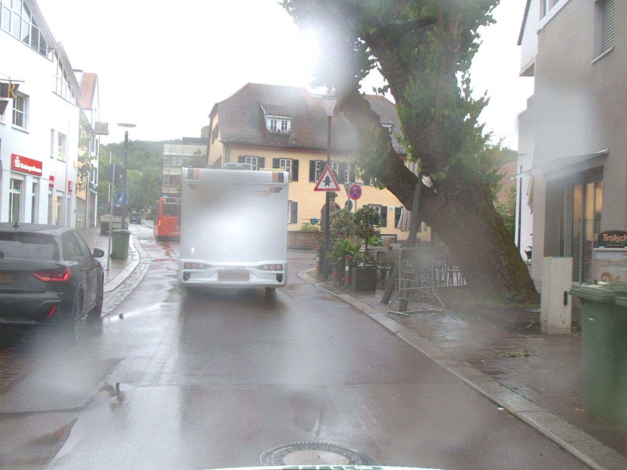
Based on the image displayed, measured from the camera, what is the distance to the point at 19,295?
745 centimetres

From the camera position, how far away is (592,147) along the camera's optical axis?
15050 millimetres

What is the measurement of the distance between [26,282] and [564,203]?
592 inches

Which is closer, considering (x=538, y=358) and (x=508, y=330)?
(x=538, y=358)

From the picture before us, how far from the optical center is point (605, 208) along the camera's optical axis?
46.2 ft

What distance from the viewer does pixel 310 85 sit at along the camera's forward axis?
14043 mm

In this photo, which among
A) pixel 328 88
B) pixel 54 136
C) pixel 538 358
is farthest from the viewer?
pixel 54 136

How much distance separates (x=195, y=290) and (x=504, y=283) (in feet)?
19.3

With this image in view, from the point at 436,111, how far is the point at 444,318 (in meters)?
3.31

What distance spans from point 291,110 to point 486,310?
42479 mm

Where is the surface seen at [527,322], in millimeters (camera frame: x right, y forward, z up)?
(3217, 9603, -1250)

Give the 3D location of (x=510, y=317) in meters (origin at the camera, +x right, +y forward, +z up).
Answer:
(3.10, 10.05, -1.23)

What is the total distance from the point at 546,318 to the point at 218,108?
1680 inches

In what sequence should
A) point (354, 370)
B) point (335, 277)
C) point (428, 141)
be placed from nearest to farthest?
1. point (354, 370)
2. point (428, 141)
3. point (335, 277)

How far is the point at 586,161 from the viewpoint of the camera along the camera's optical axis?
608 inches

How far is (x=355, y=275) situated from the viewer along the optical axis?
15.4 meters

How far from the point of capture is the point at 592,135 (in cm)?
1509

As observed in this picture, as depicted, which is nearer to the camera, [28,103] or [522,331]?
[522,331]

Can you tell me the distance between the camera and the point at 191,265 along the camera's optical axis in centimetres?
1244

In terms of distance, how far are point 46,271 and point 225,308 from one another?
17.3 feet

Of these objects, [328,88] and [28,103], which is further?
[28,103]

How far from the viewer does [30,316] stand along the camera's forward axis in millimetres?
7424

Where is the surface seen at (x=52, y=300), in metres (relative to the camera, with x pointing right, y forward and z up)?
(-3.14, 7.55, -0.75)
